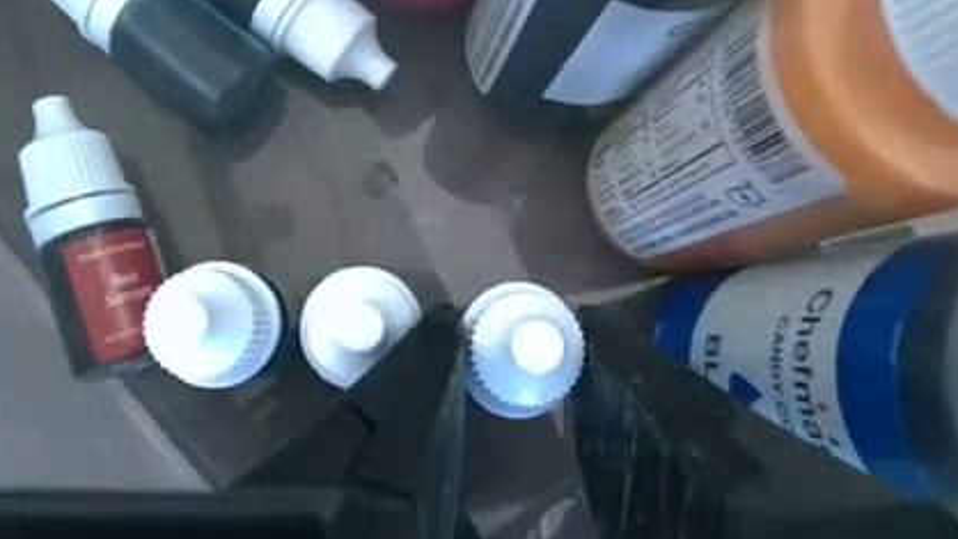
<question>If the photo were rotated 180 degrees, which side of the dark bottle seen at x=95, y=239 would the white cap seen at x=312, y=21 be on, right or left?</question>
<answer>Left</answer>
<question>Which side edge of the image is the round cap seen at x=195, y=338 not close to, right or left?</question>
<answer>Right</answer>
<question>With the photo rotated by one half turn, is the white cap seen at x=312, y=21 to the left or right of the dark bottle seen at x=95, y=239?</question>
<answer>Left</answer>
